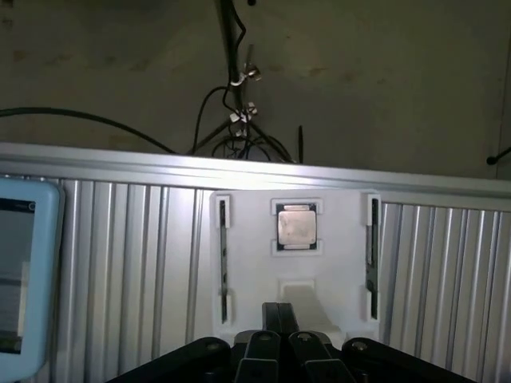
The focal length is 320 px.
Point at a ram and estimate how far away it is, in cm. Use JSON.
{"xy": [223, 268], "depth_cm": 35.3}
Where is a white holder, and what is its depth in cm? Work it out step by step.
Position in the image: (335, 263)
Edges: (211, 265), (380, 264)
Apparent span = √((380 - 211)² + (265 - 264)²) = 169 px
True span ≈ 19.0 cm
Distance = focal length · true span / apparent span = 320 · 19.0 / 169 = 36.0 cm
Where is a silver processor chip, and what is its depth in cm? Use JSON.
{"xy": [297, 227], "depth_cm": 35.1}
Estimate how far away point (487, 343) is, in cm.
38.3
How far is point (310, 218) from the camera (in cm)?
35.0
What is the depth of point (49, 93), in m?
1.186
